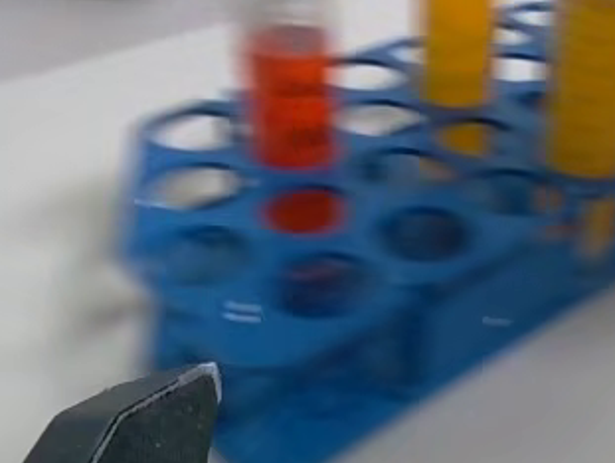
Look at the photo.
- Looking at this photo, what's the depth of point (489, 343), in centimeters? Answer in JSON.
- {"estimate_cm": 23.9}
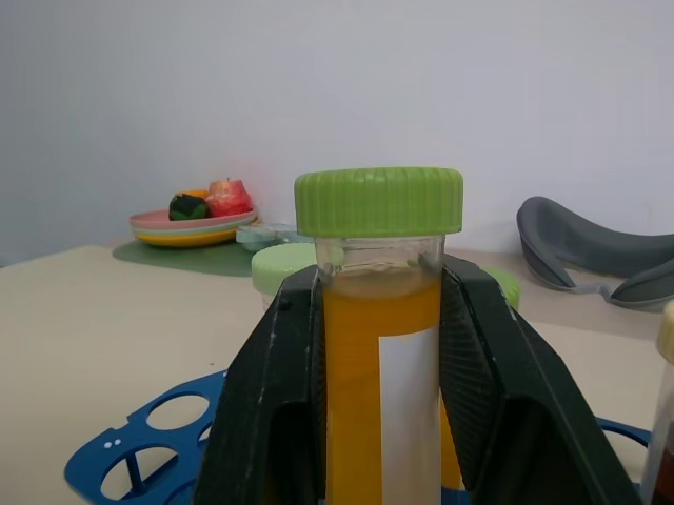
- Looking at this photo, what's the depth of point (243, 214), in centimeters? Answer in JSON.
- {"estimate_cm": 68.2}
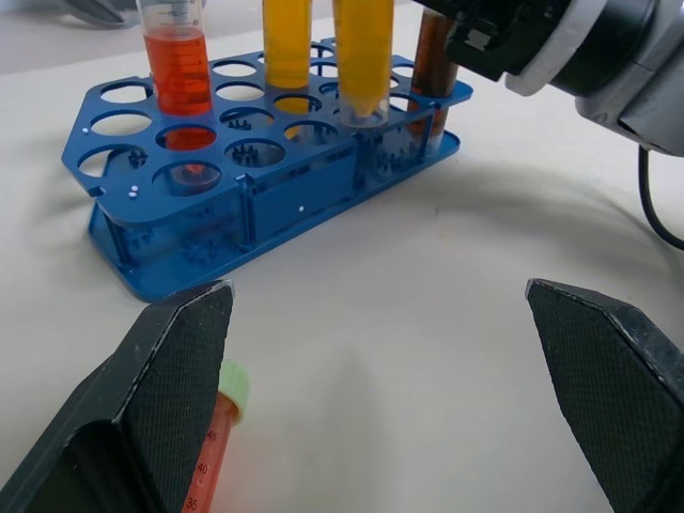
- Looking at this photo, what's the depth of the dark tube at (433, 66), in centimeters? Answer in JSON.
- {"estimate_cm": 25.9}
